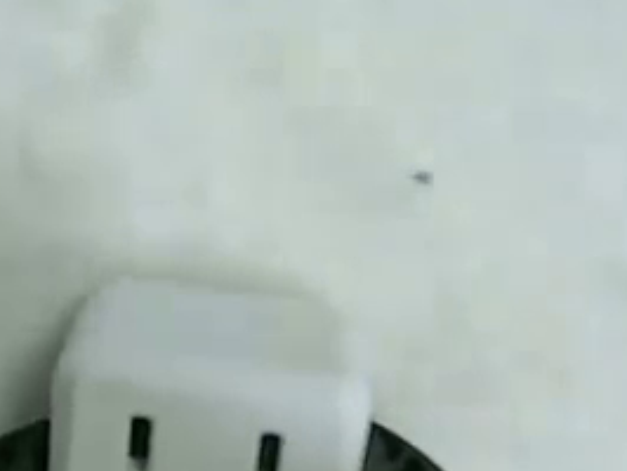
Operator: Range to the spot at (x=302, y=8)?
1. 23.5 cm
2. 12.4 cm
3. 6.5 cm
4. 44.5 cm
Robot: 2.
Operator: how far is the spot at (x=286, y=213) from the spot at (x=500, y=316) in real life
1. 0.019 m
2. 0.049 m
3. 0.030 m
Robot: 3.
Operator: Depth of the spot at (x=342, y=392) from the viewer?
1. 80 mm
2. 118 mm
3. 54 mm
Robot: 2.
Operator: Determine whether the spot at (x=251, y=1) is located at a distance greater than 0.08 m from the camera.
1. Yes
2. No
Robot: 1.
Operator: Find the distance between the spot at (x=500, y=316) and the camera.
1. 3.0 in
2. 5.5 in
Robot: 2.
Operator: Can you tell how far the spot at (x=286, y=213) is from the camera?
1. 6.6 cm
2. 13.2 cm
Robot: 2.
